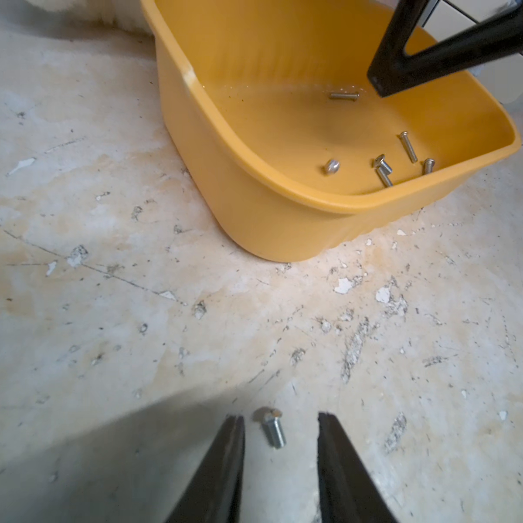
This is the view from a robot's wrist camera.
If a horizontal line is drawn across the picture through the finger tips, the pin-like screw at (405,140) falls above it.
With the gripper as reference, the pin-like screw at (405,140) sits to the right.
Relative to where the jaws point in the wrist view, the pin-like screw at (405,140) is 6 centimetres up.
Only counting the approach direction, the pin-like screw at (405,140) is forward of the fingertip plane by 23 centimetres.
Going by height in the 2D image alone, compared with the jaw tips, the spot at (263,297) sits higher.
